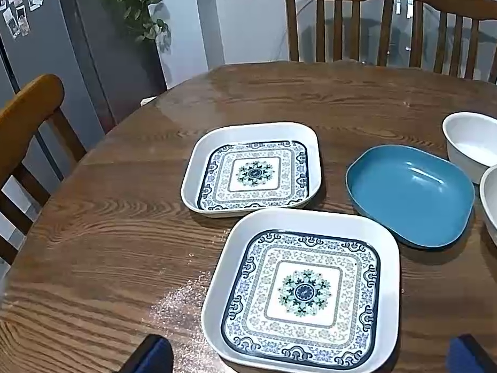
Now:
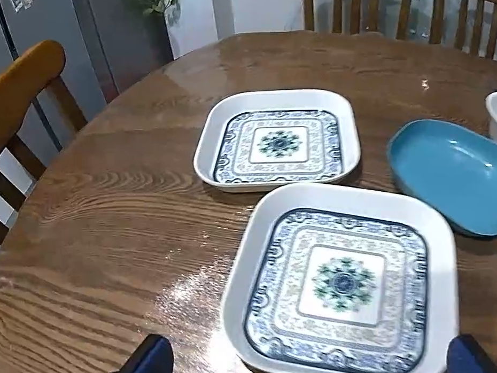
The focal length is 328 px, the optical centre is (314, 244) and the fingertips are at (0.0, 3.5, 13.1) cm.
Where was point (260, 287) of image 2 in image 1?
[236, 297]
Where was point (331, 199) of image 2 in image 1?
[295, 221]
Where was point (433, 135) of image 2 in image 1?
[391, 159]
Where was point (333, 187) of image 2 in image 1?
[297, 211]
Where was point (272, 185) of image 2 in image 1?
[247, 210]
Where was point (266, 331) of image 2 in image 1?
[239, 332]
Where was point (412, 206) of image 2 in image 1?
[365, 224]
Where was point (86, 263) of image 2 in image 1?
[90, 279]
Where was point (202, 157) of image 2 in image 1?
[187, 188]
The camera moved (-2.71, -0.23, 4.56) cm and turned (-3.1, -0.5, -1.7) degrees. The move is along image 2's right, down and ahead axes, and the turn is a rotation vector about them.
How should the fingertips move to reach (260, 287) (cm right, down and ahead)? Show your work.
Match in image 1: (236, 297)
Lens distortion: too large to triangulate
Depth ≈ 22.3 cm
Right of the camera = (x - centre x) * depth / focal length = (260 - 314) * 22.3 / 328 = -3.7 cm
Down from the camera = (y - centre y) * depth / focal length = (287 - 244) * 22.3 / 328 = 2.9 cm
From the fingertips = (right, down, depth) - fingertips = (-3.7, 2.9, 22.3) - (0.0, 3.5, 13.1) = (-3.7, -0.6, 9.2) cm
Would the fingertips close on that exact spot? no
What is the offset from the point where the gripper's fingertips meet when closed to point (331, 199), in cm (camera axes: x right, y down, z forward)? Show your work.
Match in image 1: (295, 221)
Lens distortion: small
With the camera's turn undone = (295, 221) rotated by (3.1, 0.5, 1.7) degrees = (299, 203)
Shift in x = 299 - 331 = -32 px
Pixels from centre = 299 - 314 = -15 px
Depth = (focal length * move right - pixels from centre * move ahead) / shift = (328 * (-2.71) - (-15) * 4.56) / (-32) = (-888.88 - (-68.4)) / (-32) = -820.48 / (-32) = 25.6 cm
Right of the camera = (x - centre x) * depth / focal length = (331 - 314) * 25.6 / 328 = 1.3 cm
Down from the camera = (y - centre y) * depth / focal length = (199 - 244) * 25.6 / 328 = -3.5 cm
From the fingertips = (right, down, depth) - fingertips = (1.3, -3.5, 25.6) - (0.0, 3.5, 13.1) = (1.3, -7.0, 12.5) cm
Would the fingertips close on that exact spot? no
